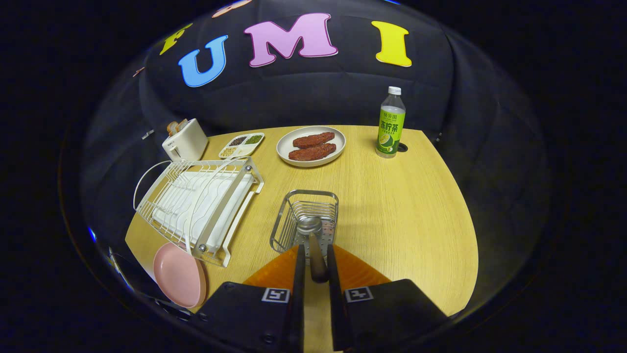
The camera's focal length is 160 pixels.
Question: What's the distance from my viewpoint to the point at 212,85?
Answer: 487 millimeters

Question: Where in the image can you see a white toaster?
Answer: 185,140

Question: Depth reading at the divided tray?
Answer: 516 millimeters

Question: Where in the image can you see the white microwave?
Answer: This image doesn't seem to have a white microwave in it.

